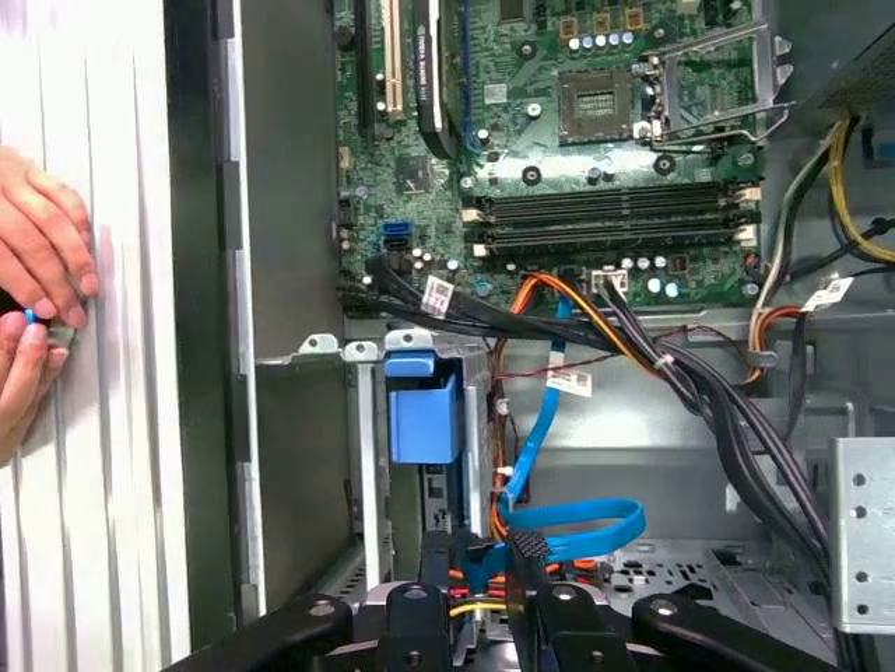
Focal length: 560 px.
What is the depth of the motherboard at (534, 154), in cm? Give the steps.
Physical span ≈ 24.7 cm
Edges: (339, 154), (761, 154)
Span in pixels = 761 − 339 = 422 px
Depth = focal length × physical span ÷ span in pixels = 560 × 24.7 ÷ 422 = 32.8 cm
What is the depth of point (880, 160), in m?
0.305
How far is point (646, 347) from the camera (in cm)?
26.6
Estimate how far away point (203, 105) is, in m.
0.195
